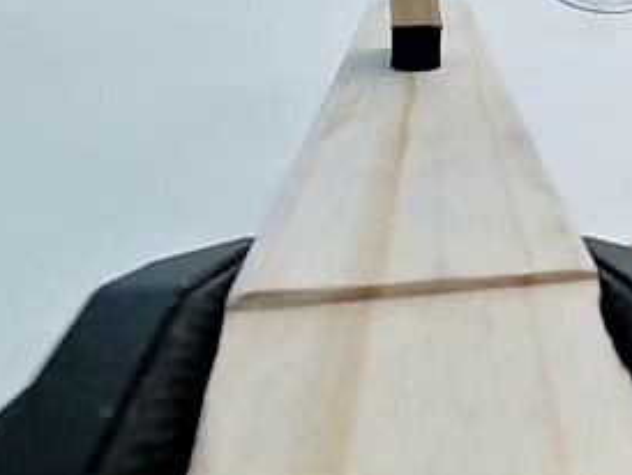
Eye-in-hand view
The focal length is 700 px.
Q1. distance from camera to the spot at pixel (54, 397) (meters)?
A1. 0.066 m

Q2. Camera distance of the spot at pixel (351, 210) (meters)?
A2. 0.090 m

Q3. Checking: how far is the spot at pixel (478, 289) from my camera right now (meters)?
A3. 0.074 m

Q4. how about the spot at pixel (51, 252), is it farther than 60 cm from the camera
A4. No

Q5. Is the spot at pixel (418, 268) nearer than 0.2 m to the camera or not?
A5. Yes

